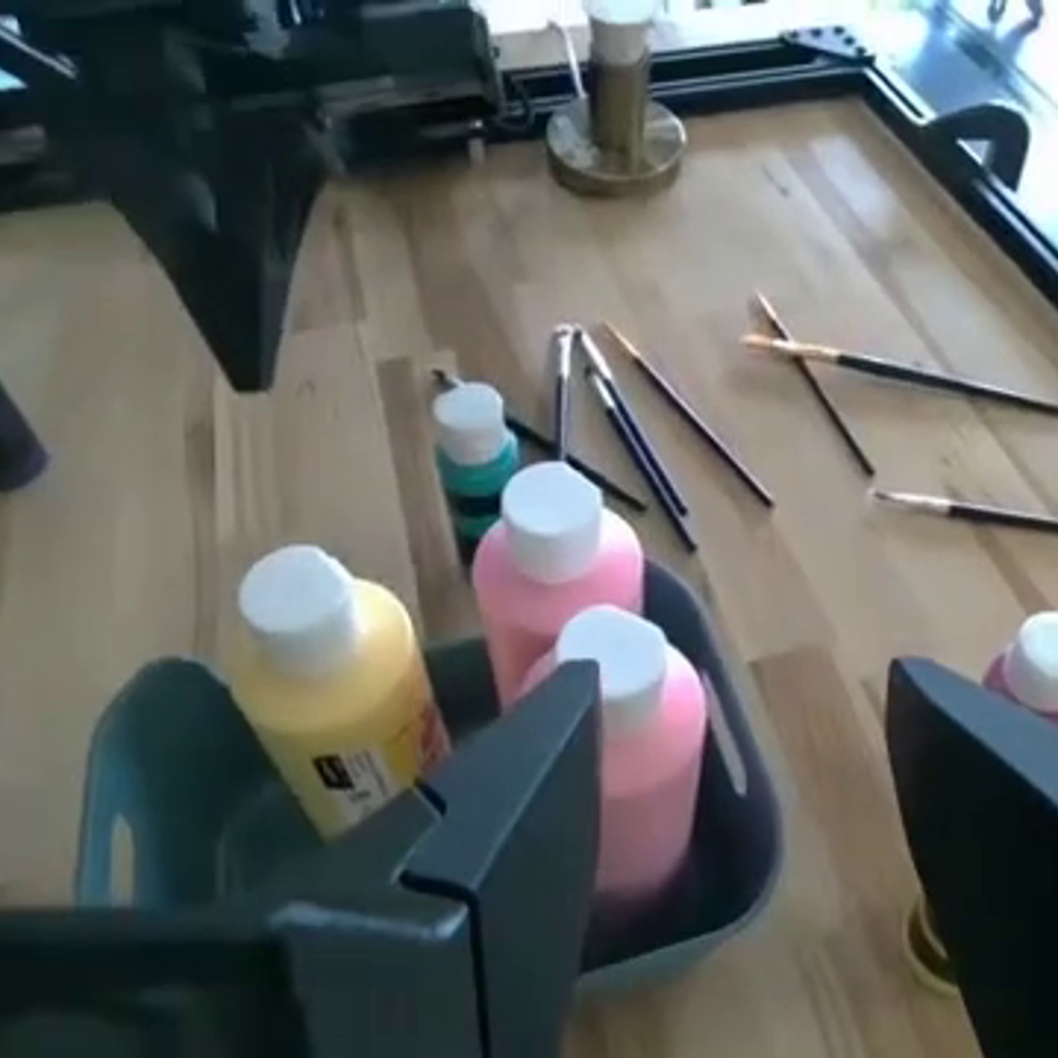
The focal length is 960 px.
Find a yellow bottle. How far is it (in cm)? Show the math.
Pixel: (330, 677)
Endpoints: (254, 724), (414, 626)
Size in pixels = √((414 - 254)² + (724 - 626)²) = 188 px
Actual size ≈ 4.7 cm
Distance = focal length · actual size / size in pixels = 960 · 4.7 / 188 = 24.0 cm
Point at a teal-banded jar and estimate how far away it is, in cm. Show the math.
Pixel: (480, 454)
Endpoints: (443, 479), (517, 460)
Size in pixels = √((517 - 443)² + (479 - 460)²) = 76 px
Actual size ≈ 3.1 cm
Distance = focal length · actual size / size in pixels = 960 · 3.1 / 76 = 39.2 cm
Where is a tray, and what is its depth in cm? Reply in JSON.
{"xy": [186, 789], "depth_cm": 34.0}
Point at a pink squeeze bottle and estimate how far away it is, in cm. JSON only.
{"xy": [656, 715], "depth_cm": 23.5}
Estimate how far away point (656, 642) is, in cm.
22.9
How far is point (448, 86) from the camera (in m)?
0.277
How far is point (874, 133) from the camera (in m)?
0.719
